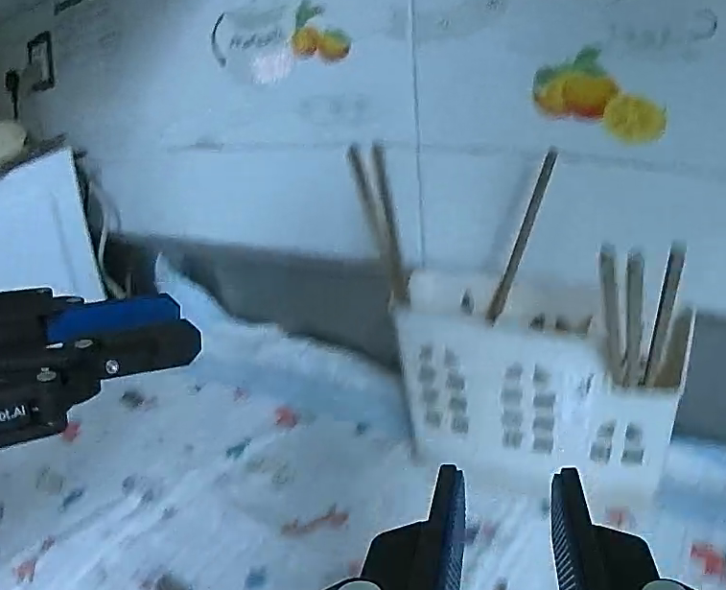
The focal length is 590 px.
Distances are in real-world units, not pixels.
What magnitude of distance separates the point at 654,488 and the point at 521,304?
161mm

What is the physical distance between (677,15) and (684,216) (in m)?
0.146

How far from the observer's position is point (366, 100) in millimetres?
485

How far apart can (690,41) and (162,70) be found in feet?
1.748

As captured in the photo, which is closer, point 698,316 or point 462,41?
point 698,316

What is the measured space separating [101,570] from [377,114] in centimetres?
42.3

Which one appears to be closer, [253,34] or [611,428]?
[611,428]

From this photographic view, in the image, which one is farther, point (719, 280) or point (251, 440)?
point (251, 440)

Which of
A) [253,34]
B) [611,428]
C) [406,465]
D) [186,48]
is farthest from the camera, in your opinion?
[186,48]

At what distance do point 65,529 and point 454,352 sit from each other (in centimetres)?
35.3

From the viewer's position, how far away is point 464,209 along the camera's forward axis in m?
0.475

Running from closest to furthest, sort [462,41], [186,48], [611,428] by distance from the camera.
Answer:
1. [611,428]
2. [462,41]
3. [186,48]

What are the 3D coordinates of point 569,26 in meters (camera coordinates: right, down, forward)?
(0.135, -0.193, 0.369)

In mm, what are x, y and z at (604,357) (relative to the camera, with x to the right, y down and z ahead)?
(139, 36, 321)

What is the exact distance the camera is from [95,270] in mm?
693

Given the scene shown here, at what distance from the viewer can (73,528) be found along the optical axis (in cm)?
42.4

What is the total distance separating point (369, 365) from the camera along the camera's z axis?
21.56 inches

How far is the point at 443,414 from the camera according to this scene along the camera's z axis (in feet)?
1.339

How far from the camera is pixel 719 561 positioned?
30.6 cm

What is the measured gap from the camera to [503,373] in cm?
36.1

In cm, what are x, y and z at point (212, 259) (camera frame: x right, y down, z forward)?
(-17.2, -4.1, 65.5)

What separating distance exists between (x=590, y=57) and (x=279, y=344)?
15.36 inches

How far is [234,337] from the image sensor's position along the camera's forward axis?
62.2cm
